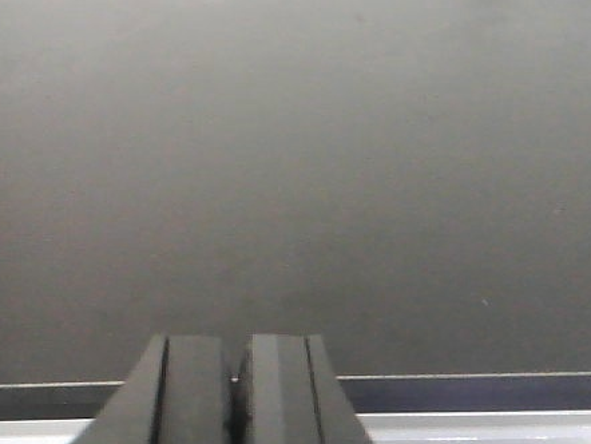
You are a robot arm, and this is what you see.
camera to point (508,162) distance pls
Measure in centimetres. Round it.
40
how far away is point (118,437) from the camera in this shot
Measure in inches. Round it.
3
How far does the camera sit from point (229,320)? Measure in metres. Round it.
0.32
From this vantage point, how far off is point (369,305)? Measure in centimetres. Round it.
31
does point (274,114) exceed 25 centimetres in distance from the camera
Yes.
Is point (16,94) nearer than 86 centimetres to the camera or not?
Yes.
